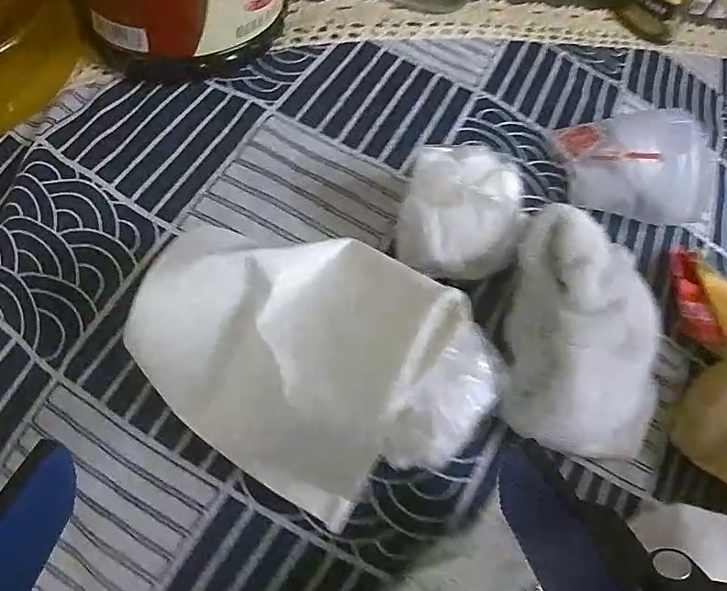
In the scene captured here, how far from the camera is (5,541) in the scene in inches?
2.83

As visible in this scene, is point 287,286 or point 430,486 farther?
point 430,486

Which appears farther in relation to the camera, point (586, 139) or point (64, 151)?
point (586, 139)

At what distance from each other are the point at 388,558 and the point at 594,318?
107 mm

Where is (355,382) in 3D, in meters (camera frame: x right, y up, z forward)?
(-0.002, -0.022, 0.145)

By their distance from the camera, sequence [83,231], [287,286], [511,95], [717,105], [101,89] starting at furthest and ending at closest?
[717,105], [511,95], [101,89], [83,231], [287,286]

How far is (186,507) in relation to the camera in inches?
6.95

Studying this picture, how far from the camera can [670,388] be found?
0.23 metres

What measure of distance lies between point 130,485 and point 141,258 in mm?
87

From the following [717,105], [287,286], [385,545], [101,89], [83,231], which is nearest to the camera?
[287,286]

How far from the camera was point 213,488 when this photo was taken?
18.1 cm

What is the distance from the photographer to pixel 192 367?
158mm

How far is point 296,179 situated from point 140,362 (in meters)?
0.11

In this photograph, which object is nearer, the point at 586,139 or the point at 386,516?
the point at 386,516

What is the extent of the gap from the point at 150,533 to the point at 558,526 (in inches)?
5.45

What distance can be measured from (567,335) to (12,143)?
0.24 metres

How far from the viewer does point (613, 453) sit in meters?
0.20

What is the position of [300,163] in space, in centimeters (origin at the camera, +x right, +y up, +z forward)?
(-2.6, 5.7, 23.9)

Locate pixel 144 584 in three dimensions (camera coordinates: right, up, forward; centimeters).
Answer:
(-7.1, -9.8, 16.2)

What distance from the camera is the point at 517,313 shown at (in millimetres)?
201

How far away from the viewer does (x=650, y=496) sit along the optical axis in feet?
0.69

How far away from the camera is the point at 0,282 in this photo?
189 mm

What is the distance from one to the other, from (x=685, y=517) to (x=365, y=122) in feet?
0.69
